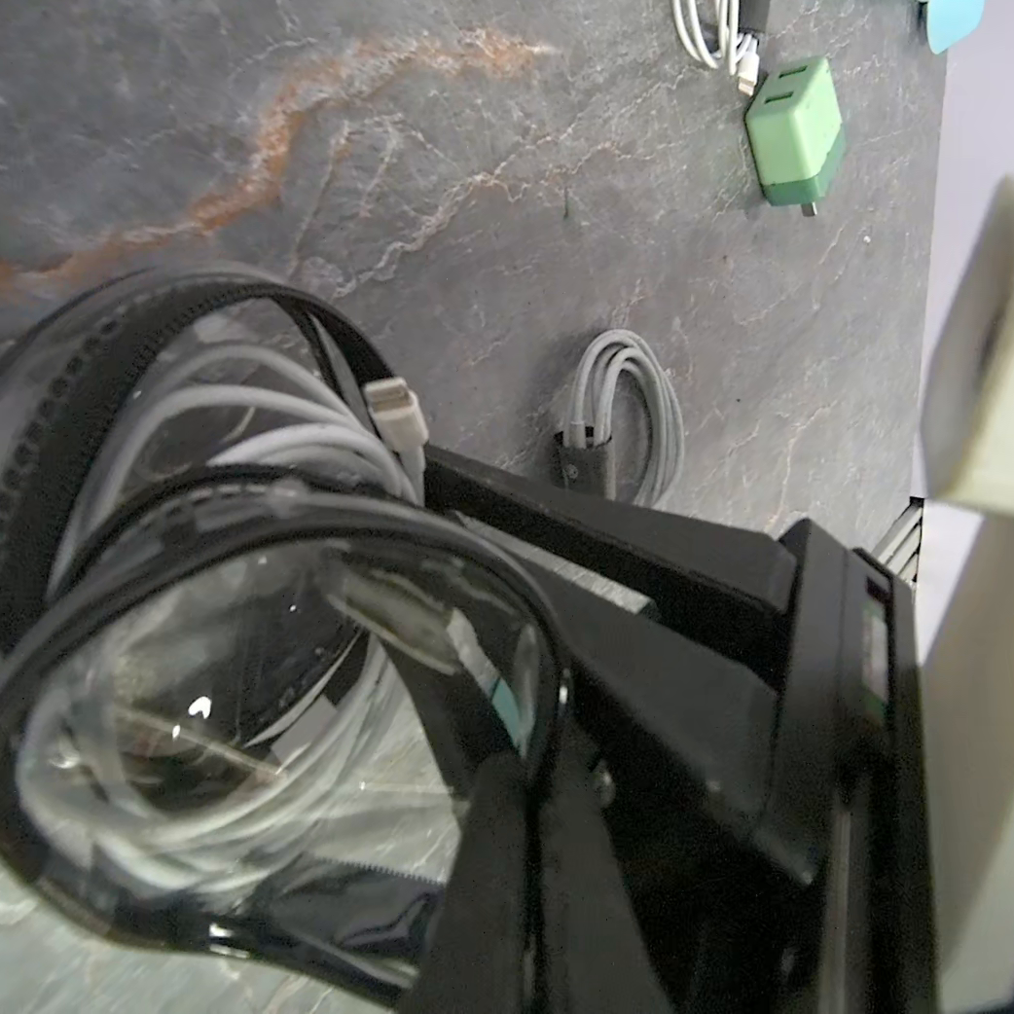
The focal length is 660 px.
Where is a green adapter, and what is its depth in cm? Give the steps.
Position in the image: (795, 124)
Edges: (751, 147), (841, 126)
Apparent size = √((841 - 751)² + (147 - 126)²) = 92 px
True size ≈ 4.2 cm
Distance from the camera = focal length · true size / apparent size = 660 · 4.2 / 92 = 30.1 cm
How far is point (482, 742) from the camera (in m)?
0.091
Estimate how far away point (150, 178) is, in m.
0.124
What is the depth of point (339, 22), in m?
0.148
